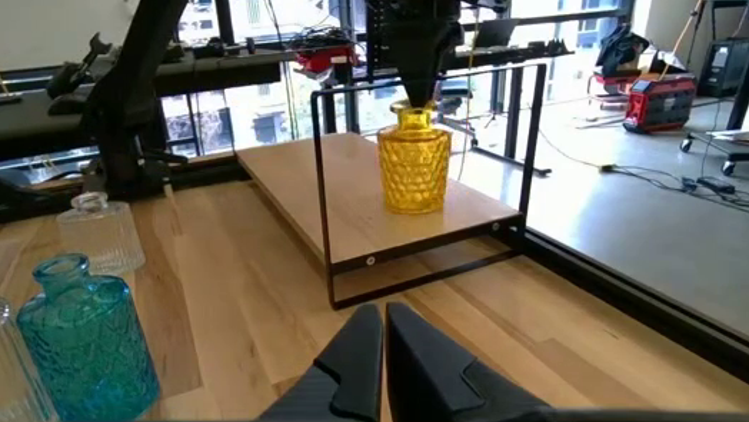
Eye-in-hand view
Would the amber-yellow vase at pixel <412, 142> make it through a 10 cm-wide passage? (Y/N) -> Y
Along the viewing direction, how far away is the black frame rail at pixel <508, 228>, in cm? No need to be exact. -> It's 47 cm away.
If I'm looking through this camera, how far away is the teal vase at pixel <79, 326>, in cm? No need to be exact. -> Depth: 26 cm.
